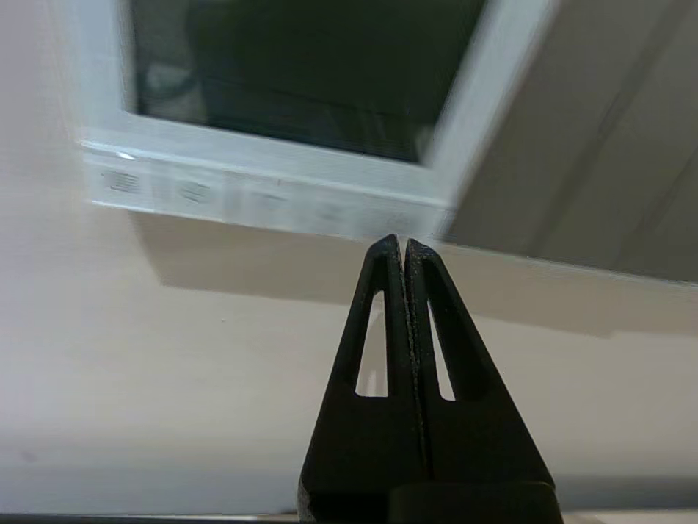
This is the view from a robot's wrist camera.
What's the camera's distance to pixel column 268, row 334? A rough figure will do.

Approximately 18 centimeters.

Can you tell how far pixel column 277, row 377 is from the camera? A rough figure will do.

Approximately 20 centimeters.

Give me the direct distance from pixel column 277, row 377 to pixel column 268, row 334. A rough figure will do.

Approximately 3 centimeters.

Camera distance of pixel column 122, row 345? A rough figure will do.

Approximately 18 centimeters.

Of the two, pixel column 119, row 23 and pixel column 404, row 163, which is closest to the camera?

Pixel column 119, row 23.

